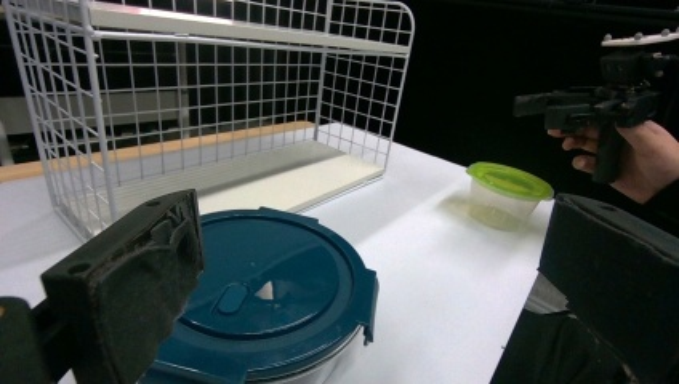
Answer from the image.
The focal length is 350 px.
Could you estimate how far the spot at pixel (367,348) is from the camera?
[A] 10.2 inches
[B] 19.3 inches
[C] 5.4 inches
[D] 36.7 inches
A
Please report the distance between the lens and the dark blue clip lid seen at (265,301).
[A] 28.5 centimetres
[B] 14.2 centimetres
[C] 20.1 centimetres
C
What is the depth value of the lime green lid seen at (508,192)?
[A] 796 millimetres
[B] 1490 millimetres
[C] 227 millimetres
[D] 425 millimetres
D
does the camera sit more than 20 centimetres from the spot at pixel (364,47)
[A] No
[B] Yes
B
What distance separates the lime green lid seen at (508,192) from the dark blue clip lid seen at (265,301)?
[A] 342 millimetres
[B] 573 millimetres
A
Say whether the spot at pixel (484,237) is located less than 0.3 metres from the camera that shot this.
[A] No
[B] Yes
A
